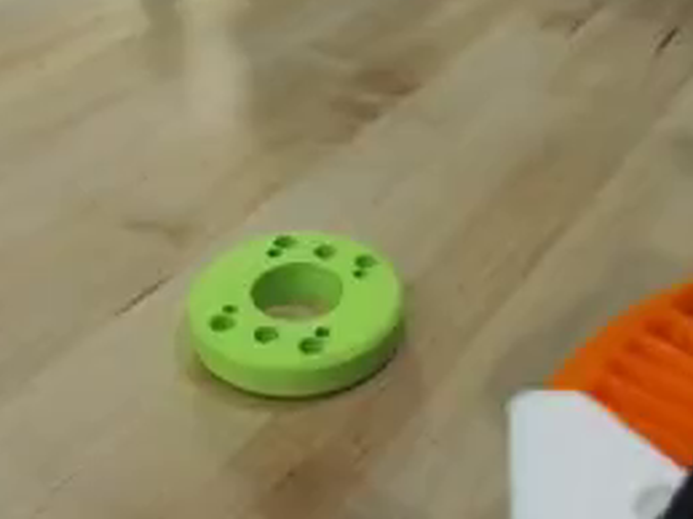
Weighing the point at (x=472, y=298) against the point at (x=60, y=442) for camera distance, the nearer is the point at (x=60, y=442).
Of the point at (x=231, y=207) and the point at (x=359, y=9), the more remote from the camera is the point at (x=359, y=9).
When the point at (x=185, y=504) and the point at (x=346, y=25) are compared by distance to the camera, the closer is the point at (x=185, y=504).
